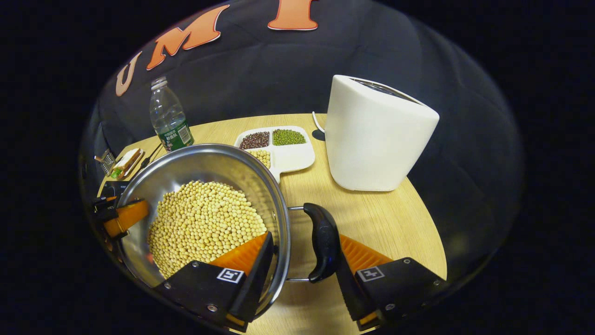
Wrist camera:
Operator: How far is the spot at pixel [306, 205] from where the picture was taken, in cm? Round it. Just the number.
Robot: 14
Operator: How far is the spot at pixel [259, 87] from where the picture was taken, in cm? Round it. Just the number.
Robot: 43
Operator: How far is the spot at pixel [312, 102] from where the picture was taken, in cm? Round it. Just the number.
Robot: 50
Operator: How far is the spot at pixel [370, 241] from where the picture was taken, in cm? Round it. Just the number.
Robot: 15
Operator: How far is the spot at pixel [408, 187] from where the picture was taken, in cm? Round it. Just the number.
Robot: 22
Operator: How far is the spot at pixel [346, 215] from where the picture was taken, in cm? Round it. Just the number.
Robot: 19
